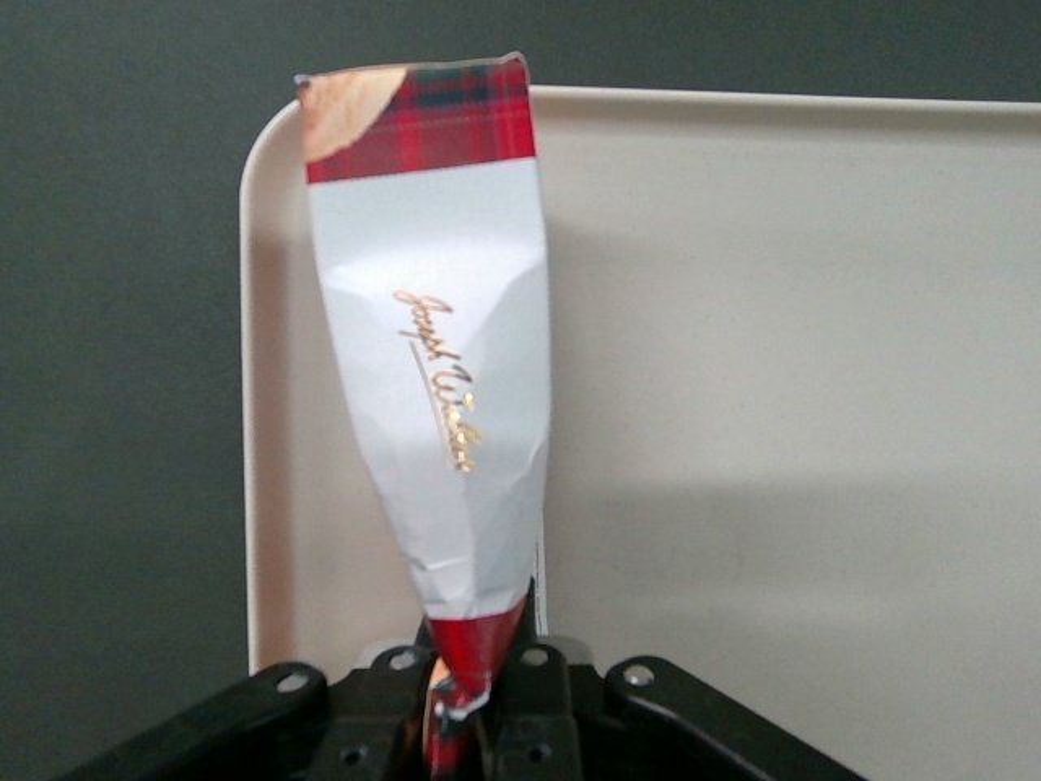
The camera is 18.6 centimetres above the table.
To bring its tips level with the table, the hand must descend 2.4 centimetres.
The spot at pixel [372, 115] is 8.7 centimetres above the table.
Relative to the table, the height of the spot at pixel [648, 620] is 0.0 centimetres.
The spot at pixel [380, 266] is 8.8 centimetres above the table.
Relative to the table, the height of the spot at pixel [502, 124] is 8.6 centimetres.
